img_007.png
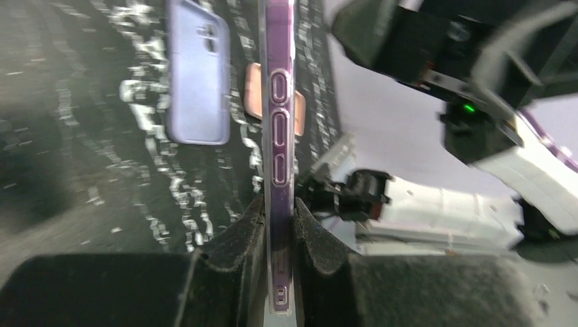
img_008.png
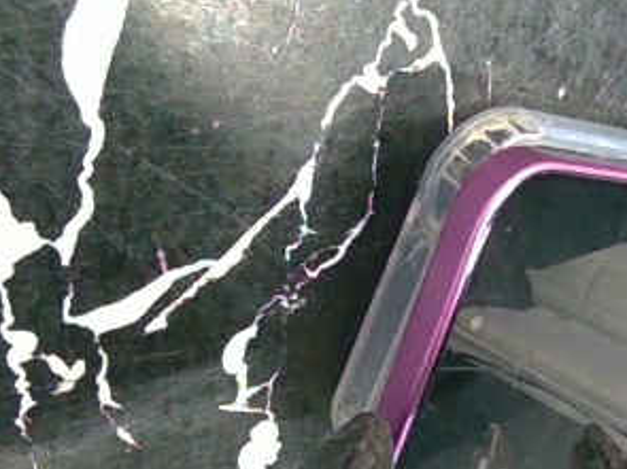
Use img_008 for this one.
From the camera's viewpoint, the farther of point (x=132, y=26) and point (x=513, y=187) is point (x=513, y=187).
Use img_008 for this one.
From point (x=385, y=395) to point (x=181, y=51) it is 0.068 m.
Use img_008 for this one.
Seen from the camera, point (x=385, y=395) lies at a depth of 0.160 m.
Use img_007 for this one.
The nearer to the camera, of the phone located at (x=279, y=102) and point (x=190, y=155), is the phone located at (x=279, y=102).
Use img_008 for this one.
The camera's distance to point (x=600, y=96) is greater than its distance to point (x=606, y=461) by 0.060 m.
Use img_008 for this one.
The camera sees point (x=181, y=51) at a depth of 0.128 m.
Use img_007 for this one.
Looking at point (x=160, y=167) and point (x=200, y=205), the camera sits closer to point (x=160, y=167).
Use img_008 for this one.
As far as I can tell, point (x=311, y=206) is 0.151 m from the camera.
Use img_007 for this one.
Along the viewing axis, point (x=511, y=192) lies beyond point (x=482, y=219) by 0.227 m.
